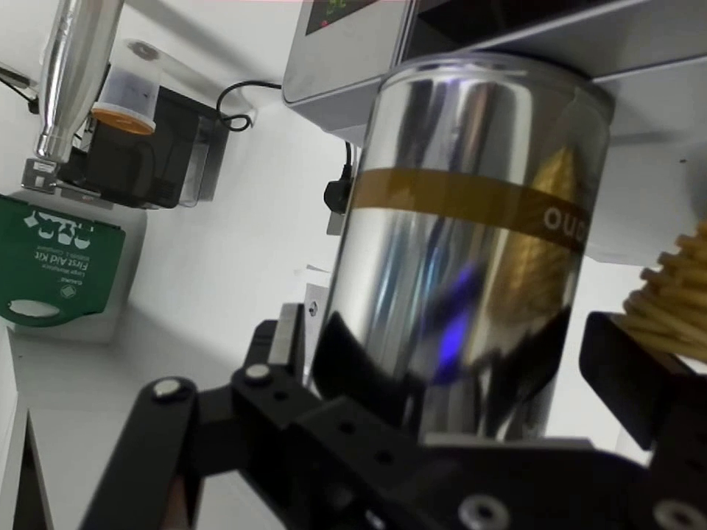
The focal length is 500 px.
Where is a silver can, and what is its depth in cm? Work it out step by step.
Location: (472, 201)
Edge pixels: (347, 220), (577, 273)
Apparent span = √((577 − 347)² + (273 − 220)²) = 236 px
Physical span ≈ 6.6 cm
Distance from the camera = focal length × physical span ÷ apparent span = 500 × 6.6 ÷ 236 = 14.0 cm
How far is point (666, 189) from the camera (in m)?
0.193
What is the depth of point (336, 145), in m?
0.787
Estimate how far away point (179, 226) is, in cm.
132.7
